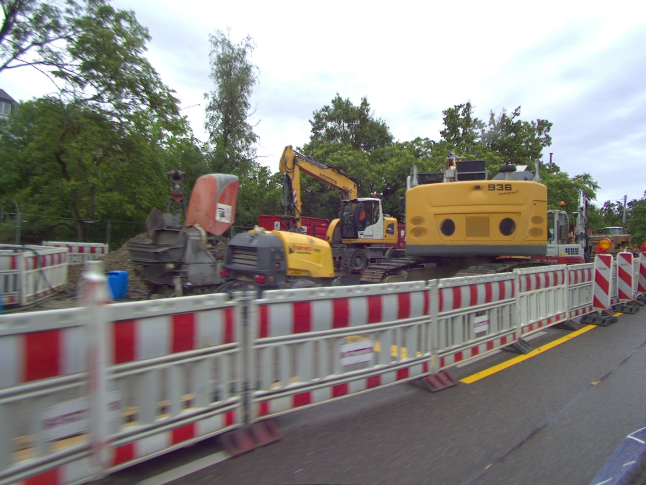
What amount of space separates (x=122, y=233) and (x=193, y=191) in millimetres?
13905

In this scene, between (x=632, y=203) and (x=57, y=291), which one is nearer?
(x=57, y=291)

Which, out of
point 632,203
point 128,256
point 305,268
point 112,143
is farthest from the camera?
point 632,203

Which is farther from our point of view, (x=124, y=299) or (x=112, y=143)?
(x=112, y=143)

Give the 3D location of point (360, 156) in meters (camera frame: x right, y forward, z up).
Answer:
(2.27, 23.98, 4.97)

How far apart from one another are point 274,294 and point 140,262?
3.11 m

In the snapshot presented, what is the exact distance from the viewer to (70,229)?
20302mm

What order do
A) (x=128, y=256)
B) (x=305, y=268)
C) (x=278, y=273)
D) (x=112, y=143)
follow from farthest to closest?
(x=112, y=143) → (x=128, y=256) → (x=305, y=268) → (x=278, y=273)

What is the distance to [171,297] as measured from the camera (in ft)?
27.6

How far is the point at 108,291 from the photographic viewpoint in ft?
30.3

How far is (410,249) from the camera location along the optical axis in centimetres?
921

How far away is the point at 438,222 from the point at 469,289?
13.2ft

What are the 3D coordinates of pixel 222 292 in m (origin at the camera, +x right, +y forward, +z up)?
(-1.95, 7.76, -0.93)

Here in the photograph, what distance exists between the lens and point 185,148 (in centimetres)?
2223

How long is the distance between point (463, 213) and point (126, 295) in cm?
789

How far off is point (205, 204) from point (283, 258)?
2920 millimetres

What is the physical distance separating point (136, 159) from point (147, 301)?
1080 cm

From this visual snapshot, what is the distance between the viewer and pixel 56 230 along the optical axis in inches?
784

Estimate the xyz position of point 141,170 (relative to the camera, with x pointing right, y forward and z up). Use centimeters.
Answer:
(-838, 1835, 318)

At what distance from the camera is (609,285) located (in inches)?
343

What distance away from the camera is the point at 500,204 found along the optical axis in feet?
27.2

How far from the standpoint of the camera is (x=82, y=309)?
7038 mm

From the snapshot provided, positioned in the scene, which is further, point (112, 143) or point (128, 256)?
point (112, 143)
